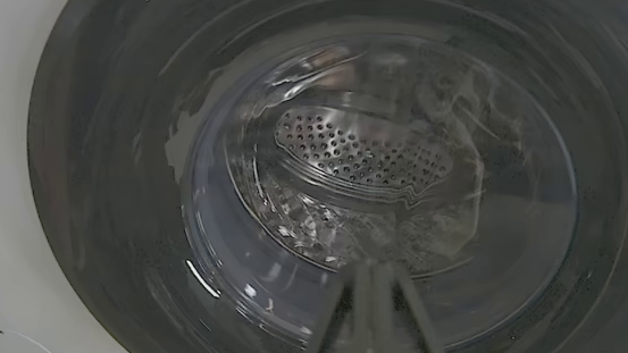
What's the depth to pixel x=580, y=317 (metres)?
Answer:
Around 0.412 metres.
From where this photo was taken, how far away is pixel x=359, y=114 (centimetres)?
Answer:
40.2 centimetres from the camera.
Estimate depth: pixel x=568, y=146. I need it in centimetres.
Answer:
Somewhere near 35.4 centimetres.
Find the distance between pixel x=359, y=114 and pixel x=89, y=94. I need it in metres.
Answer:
It comes to 0.179 metres.
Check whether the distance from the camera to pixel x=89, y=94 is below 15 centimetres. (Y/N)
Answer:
N
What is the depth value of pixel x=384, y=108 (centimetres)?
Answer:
Roughly 39.4 centimetres from the viewpoint.
